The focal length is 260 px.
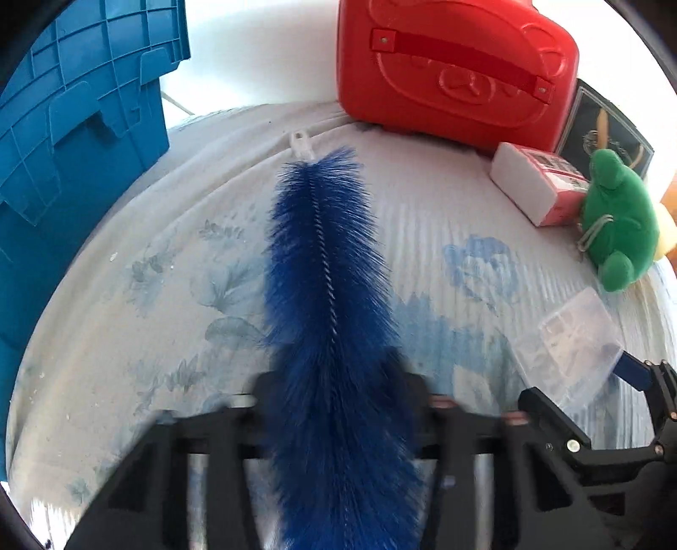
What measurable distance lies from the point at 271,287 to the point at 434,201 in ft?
0.480

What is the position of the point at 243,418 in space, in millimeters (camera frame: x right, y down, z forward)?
(-31, 45, 75)

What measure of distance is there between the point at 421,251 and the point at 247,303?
11.2cm

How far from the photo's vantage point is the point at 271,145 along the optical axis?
0.246 metres

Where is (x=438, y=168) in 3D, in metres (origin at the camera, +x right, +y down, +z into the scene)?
(0.103, -0.119, 0.231)

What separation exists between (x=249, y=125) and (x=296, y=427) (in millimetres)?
360

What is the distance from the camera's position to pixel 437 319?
5.29 inches

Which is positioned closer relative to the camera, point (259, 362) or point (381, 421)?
point (381, 421)

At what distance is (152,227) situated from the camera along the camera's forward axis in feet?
0.561

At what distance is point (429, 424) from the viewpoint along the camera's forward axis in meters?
0.072

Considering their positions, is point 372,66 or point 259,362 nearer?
point 259,362

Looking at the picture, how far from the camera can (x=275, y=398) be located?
0.270 feet

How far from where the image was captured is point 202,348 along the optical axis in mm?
121

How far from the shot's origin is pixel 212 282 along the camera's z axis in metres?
0.145

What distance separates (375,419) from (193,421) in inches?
2.45

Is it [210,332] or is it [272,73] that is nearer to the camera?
[210,332]

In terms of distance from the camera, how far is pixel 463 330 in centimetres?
13.0

